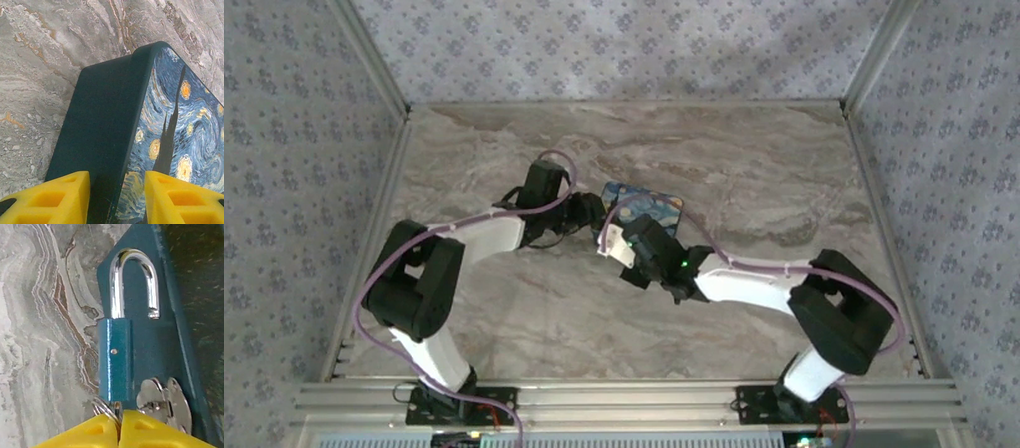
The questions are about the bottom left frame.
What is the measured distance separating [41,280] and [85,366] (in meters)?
0.053

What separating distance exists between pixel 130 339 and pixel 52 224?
11.3 cm

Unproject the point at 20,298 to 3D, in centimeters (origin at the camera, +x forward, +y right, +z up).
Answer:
(15.6, -4.9, 2.0)

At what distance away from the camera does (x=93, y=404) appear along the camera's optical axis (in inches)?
6.32

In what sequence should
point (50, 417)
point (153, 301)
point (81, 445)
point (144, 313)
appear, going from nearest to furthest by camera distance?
point (81, 445), point (153, 301), point (144, 313), point (50, 417)

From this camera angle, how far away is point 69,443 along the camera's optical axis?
7.4 cm

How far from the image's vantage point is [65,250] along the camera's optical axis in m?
0.169

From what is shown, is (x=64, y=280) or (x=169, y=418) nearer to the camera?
(x=169, y=418)

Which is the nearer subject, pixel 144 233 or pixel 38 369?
pixel 144 233

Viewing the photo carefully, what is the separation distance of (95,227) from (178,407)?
0.123 meters

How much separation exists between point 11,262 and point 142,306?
0.268 feet

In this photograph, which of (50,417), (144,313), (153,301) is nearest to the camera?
(153,301)

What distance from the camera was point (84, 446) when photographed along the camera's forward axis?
74 mm

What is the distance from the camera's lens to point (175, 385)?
0.345 feet

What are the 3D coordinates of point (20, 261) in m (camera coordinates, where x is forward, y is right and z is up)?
(0.159, -0.050, 0.041)

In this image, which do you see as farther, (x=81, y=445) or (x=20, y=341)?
(x=20, y=341)

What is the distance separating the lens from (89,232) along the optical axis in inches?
6.95

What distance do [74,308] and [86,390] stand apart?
46 mm

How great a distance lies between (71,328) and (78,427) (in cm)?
8.6

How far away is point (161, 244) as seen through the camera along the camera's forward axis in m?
0.104

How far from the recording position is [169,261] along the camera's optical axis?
10.3 cm

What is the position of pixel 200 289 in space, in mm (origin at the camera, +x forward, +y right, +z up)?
(106, 32, 17)

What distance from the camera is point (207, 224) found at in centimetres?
11.2
